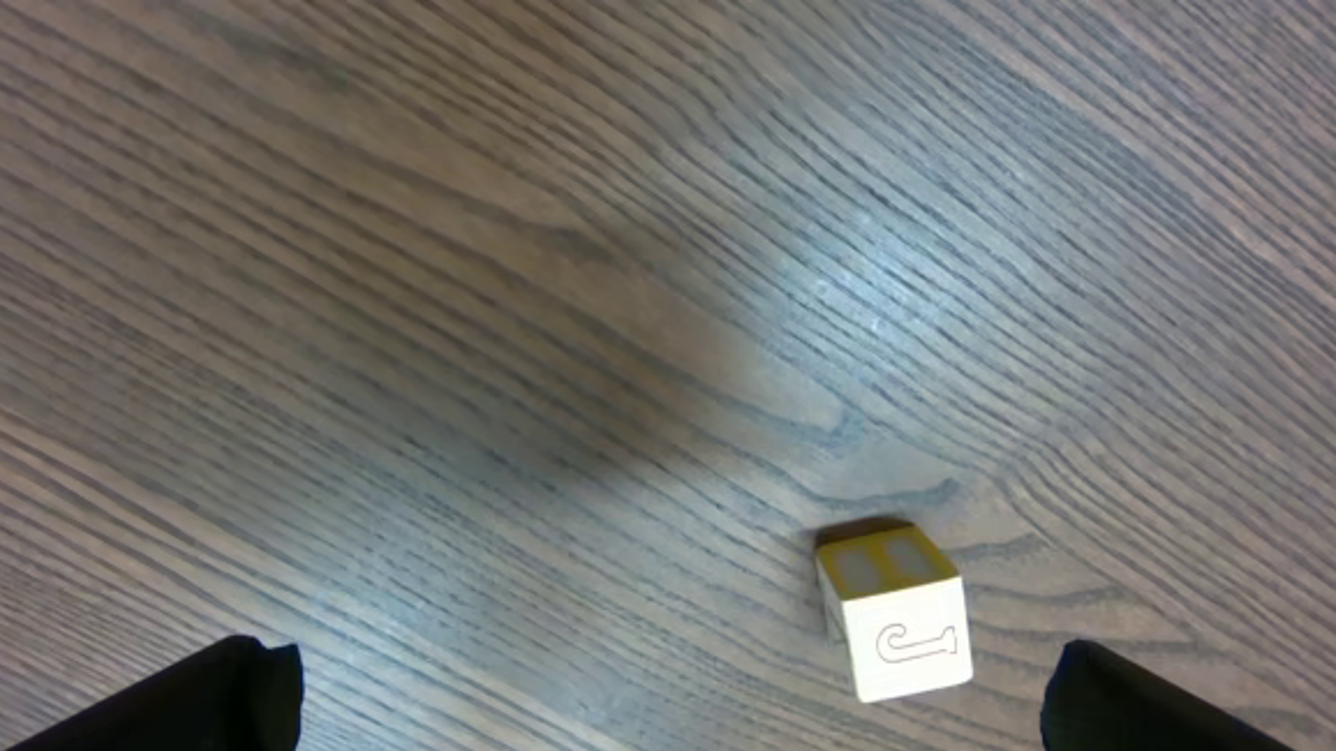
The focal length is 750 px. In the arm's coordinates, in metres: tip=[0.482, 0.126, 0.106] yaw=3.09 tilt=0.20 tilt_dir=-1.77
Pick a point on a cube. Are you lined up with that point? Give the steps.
Cube: at (886, 576)
Where the gripper would land: (630, 439)
Gap right in the picture ≈ 0.064 m
Gap up in the picture ≈ -0.030 m
Picture right, in the arm's axes = (cos(yaw), sin(yaw)) = (cos(3.09), sin(3.09)) = (-0.999, 0.052)
Picture up, in the arm's axes = (-sin(yaw), cos(yaw)) = (-0.052, -0.999)
Move = gap right × picture right + gap up × picture up = 0.064 × (-0.999, 0.052) + (-0.030) × (-0.052, -0.999) = (-0.062, 0.033) m
Target = tip + move = (0.482, 0.126) + (-0.062, 0.033) = (0.420, 0.159) m
Length of the move = √((-0.062)² + 0.033²) = 0.070 m
Lined up (within 0.02 m)? 0.070 ≥ 0.02, so no
